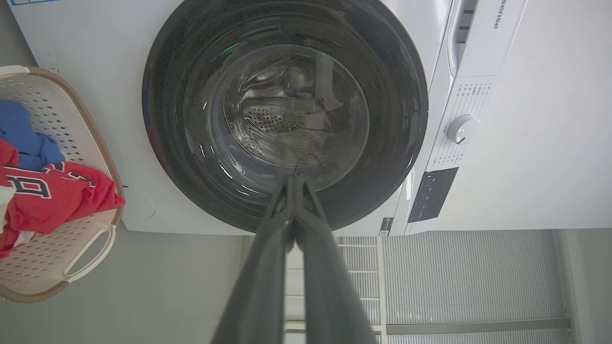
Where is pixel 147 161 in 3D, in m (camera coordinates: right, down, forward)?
(-0.334, -0.009, 0.497)

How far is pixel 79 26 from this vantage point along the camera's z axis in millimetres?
363

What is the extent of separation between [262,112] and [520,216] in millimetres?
702

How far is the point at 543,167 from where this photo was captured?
0.502 m

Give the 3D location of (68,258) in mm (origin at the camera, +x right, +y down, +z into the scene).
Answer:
(-390, 154, 368)

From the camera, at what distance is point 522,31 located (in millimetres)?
354

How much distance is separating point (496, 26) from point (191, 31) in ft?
1.521

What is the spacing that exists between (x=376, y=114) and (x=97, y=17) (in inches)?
19.08

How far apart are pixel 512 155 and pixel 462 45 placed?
29.5 cm

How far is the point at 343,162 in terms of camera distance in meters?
0.487

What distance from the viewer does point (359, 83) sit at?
0.394 meters

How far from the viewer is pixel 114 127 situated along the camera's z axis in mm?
458

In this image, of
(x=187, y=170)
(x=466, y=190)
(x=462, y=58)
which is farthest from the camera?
(x=466, y=190)

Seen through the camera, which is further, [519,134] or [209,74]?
[519,134]

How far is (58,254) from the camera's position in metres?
0.372

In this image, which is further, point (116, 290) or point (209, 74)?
point (116, 290)

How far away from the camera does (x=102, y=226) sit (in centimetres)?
42.9

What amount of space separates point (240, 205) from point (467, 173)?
505 millimetres

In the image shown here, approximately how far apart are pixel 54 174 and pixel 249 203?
0.320 m

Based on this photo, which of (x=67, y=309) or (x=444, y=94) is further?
(x=67, y=309)

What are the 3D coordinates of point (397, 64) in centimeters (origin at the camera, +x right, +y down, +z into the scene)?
(14.1, -15.2, 35.0)

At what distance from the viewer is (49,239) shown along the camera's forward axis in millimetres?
391

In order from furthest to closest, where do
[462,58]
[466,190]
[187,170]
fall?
1. [466,190]
2. [187,170]
3. [462,58]
